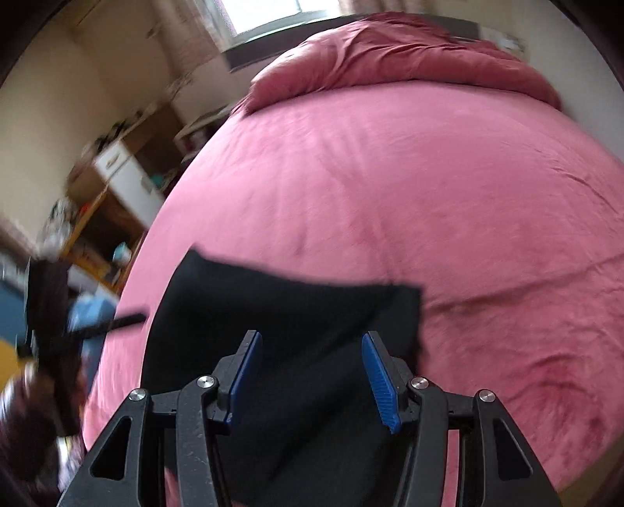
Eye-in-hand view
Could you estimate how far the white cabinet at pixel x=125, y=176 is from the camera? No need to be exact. 112 cm
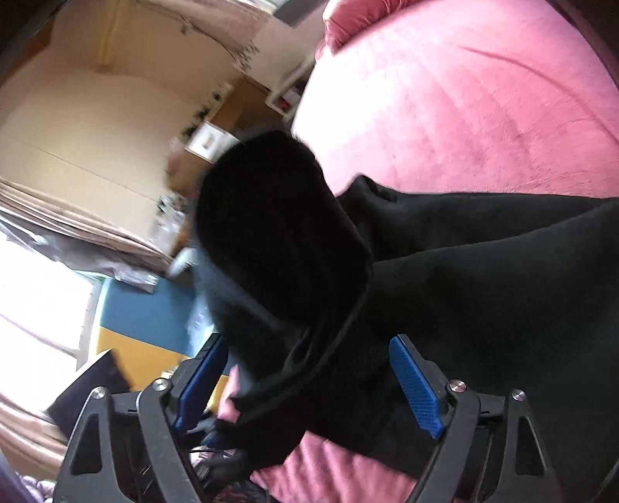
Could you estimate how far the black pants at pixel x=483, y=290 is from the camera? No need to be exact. 11 cm
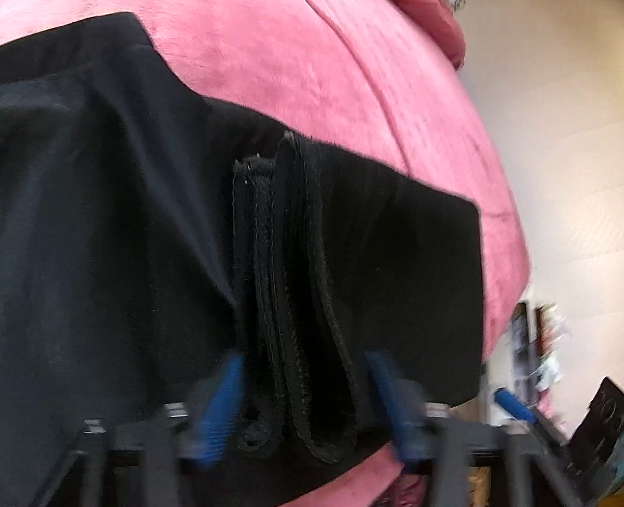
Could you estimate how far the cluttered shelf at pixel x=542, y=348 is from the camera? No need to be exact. 122 cm
